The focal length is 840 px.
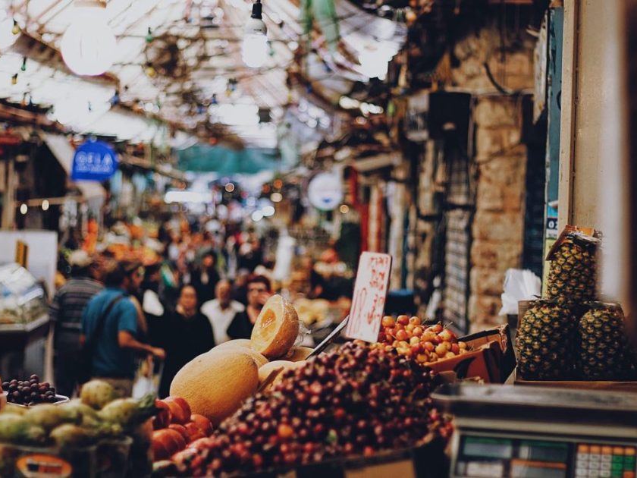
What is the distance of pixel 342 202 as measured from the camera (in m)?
23.0

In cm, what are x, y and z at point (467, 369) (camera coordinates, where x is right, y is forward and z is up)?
(62, 351, -55)

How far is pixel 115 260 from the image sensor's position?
8330 millimetres

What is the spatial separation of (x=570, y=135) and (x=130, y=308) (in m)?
4.86

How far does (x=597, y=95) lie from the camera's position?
13.9 feet

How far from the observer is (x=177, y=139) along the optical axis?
3433 cm

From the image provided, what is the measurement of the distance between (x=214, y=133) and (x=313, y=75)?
57.8 feet

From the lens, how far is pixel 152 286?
1172cm

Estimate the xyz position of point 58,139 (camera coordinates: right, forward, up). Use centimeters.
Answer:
(-533, 1723, 202)

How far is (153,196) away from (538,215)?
106 feet

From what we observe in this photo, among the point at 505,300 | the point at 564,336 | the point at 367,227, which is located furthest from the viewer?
the point at 367,227

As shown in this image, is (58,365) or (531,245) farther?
(58,365)

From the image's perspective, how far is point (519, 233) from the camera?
7633 millimetres

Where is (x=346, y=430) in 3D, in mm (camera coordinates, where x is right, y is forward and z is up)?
(92, 2788, -635)

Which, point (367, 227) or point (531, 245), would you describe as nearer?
point (531, 245)

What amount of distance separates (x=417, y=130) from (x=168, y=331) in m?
3.30

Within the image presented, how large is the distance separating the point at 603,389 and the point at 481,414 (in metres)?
1.11

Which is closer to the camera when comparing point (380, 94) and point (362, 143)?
point (380, 94)

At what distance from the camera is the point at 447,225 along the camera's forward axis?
1003 cm

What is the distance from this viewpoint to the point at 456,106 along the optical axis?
821 centimetres

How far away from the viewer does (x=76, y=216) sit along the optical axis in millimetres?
22885

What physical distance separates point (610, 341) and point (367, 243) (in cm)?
1687

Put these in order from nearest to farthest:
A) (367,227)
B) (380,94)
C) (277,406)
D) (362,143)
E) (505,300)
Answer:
(277,406) < (505,300) < (380,94) < (362,143) < (367,227)
